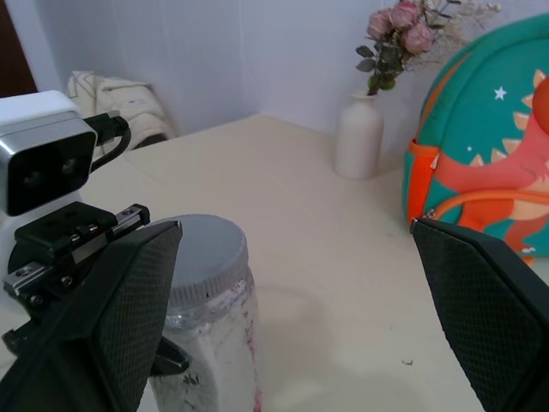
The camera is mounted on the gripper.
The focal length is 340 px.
the lid near <205, 252> depth estimate - 14 cm
distance from camera to point <516, 245> - 39 cm
Euclidean point <523, 197>–the lid near <205, 252> - 38 cm
